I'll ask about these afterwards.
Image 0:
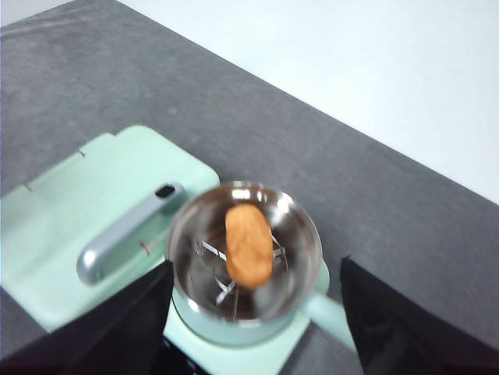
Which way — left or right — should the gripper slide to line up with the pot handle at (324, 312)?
right
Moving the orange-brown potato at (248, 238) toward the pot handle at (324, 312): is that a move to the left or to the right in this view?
right
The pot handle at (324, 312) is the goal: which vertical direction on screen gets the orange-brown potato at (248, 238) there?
down
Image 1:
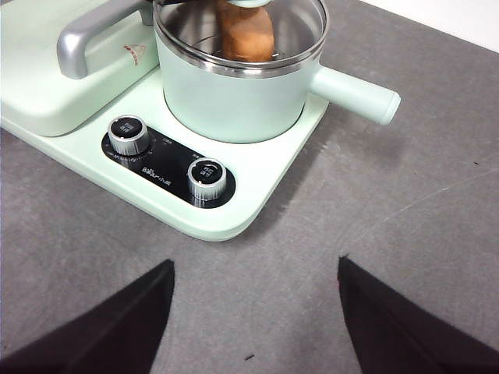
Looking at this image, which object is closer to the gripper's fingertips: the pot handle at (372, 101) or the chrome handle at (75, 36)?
pot handle
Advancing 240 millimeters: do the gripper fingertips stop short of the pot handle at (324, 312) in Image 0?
no
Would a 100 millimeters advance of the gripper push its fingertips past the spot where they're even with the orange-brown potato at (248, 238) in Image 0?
no
